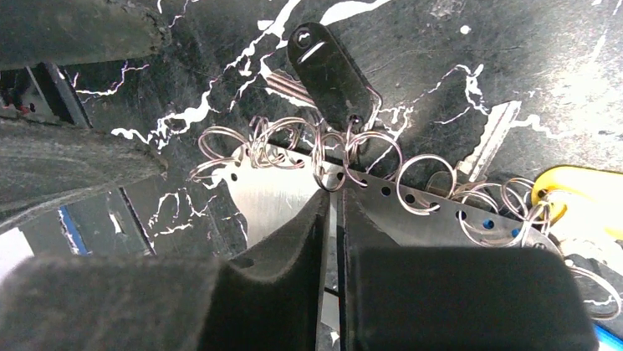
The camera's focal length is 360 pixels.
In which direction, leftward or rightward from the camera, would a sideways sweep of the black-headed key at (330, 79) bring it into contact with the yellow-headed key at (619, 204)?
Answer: rightward
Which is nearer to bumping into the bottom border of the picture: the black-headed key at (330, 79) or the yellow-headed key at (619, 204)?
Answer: the yellow-headed key
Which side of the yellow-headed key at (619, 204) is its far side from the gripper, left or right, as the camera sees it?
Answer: right
